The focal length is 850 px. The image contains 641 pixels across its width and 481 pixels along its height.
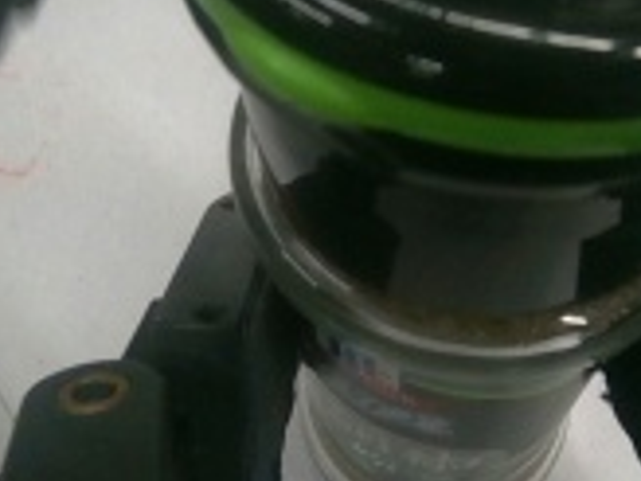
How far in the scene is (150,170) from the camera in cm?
16.7

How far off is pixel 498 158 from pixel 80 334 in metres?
0.125

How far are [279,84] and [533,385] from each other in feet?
0.110

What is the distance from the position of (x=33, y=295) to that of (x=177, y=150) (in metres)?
0.038

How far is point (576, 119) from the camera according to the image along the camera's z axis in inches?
1.44

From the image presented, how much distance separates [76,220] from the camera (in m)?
0.162

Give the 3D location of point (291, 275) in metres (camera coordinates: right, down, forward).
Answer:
(-0.002, 0.002, 0.062)

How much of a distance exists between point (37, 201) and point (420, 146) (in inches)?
5.48

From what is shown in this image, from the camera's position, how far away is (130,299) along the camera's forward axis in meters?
0.154

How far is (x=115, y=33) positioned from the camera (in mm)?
184

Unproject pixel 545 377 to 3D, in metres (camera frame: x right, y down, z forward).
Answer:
(0.016, 0.010, 0.060)

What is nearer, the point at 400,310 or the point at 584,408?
the point at 400,310

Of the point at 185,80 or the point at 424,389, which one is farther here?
the point at 185,80

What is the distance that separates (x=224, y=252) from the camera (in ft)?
0.267

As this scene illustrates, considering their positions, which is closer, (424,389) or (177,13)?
(424,389)

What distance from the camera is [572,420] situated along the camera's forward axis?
0.137 meters

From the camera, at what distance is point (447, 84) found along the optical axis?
0.037 metres

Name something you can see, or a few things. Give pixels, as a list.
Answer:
- small glass spice jar [435,420]
